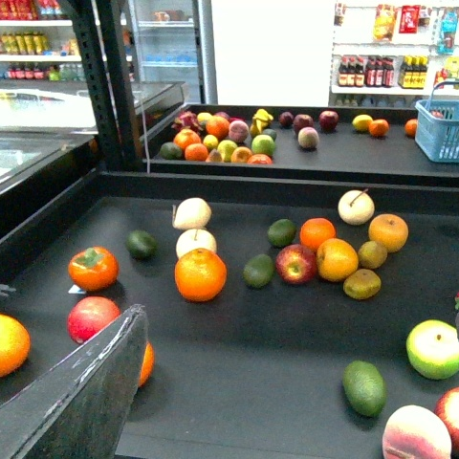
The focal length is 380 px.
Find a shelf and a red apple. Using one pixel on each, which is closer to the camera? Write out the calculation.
Shelf: pixel (250, 383), depth ≈ 58.0 cm
Red apple: pixel (295, 263), depth ≈ 75.8 cm
Compare the depths: 58.0 < 75.8
Closer: shelf
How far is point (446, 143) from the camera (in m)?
1.28
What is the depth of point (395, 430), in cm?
45.9
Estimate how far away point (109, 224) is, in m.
1.00
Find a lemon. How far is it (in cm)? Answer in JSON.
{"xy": [337, 259], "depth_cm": 75.3}
